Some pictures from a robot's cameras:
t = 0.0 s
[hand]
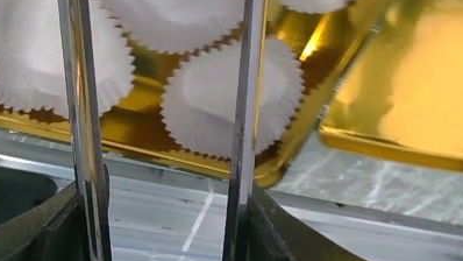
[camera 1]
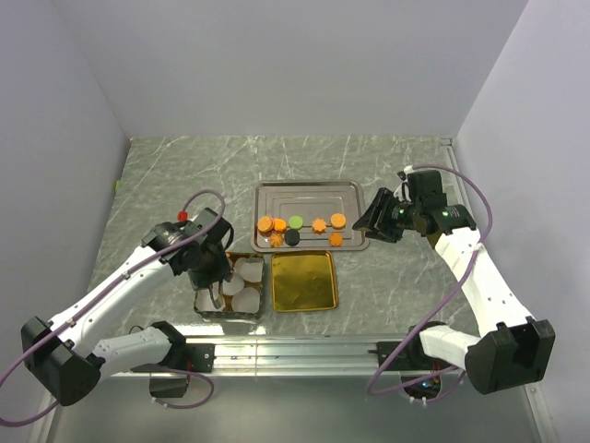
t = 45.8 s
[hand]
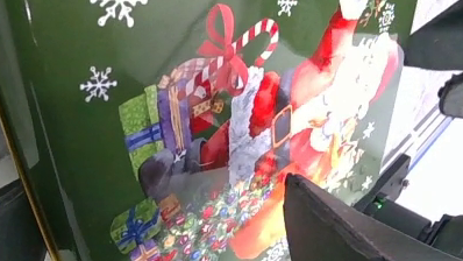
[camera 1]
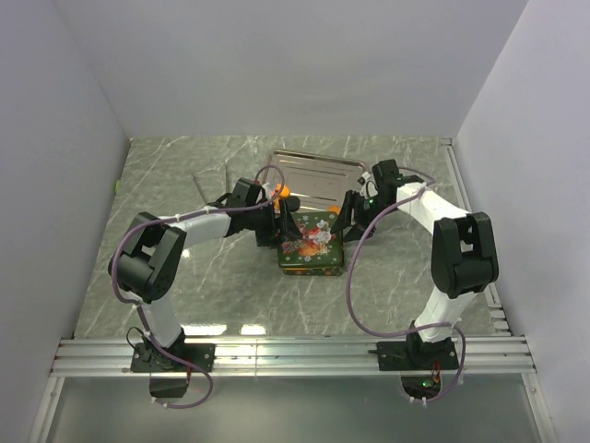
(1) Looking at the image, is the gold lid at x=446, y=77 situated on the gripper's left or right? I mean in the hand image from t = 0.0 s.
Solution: Right
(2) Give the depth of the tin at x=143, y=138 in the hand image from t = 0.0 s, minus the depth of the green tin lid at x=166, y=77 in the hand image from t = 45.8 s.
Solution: 5.4 inches
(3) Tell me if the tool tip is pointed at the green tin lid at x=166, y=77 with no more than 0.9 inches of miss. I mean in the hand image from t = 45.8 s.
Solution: No
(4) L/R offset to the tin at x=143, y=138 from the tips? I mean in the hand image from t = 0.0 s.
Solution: Left 0.8 inches
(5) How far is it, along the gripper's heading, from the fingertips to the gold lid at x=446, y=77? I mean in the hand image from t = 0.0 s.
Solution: 5.4 inches
